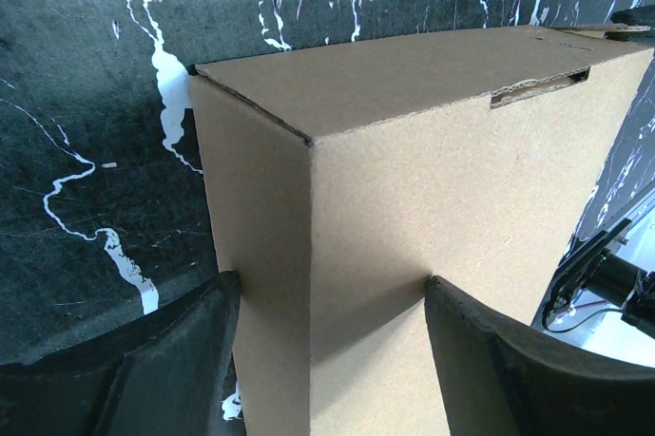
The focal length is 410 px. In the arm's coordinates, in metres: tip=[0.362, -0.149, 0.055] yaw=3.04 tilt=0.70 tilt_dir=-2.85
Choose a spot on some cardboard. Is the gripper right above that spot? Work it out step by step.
Cardboard: pixel (404, 152)
Going straight down, the gripper lands at: (330, 280)
Error right in the picture: about 0.004 m
Error up in the picture: about 0.058 m
Picture right, in the arm's axes = (cos(yaw), sin(yaw)) = (cos(3.04), sin(3.04)) = (-0.995, 0.101)
Picture up, in the arm's axes = (-sin(yaw), cos(yaw)) = (-0.101, -0.995)
Move = error right * picture right + error up * picture up = 0.004 * (-0.995, 0.101) + 0.058 * (-0.101, -0.995) = (-0.010, -0.057) m
Goal = tip + move = (0.362, -0.149) + (-0.010, -0.057) = (0.352, -0.206) m
Length of the move = sqrt((-0.010)^2 + (-0.057)^2) = 0.058 m
Lined up (within 0.02 m)? 0.058 >= 0.02, so no
